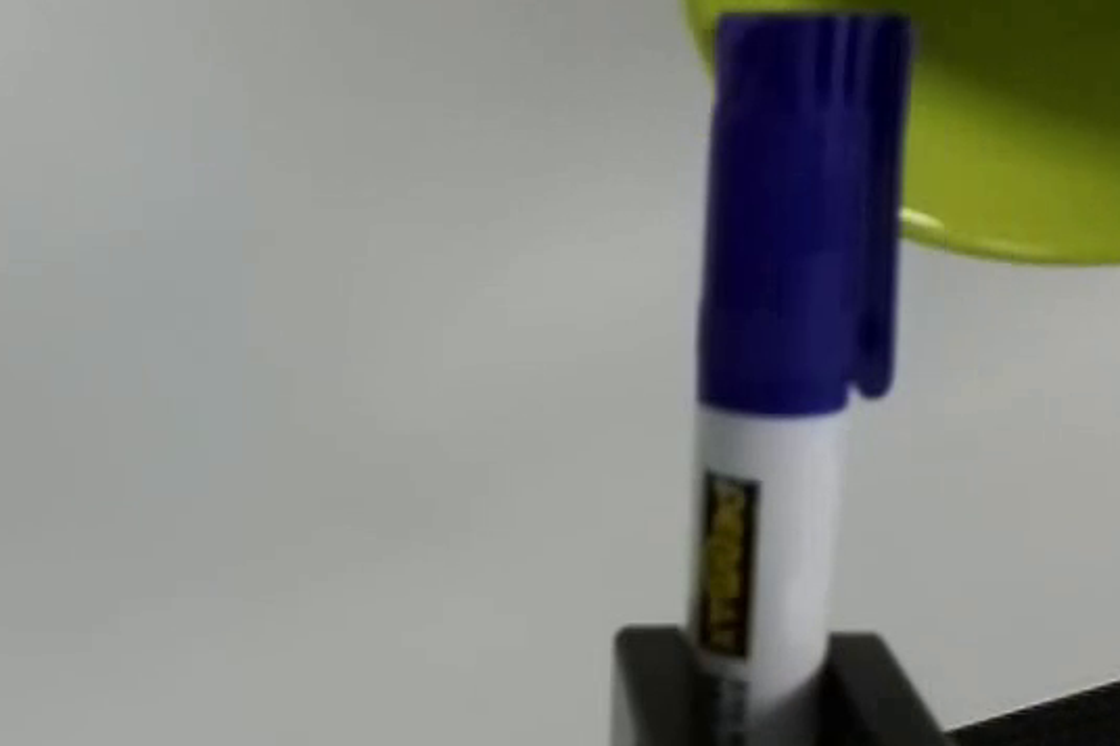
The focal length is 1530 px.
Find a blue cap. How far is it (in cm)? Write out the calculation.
Pixel: (815, 70)
Endpoints: (792, 414), (816, 14)
Apparent size = sqrt((816 - 792)^2 + (414 - 14)^2) = 401 px
Actual size ≈ 3.6 cm
Depth = focal length * actual size / apparent size = 1530 * 3.6 / 401 = 13.7 cm
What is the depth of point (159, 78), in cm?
29.1
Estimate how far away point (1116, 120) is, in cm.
17.5
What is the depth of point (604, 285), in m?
0.324
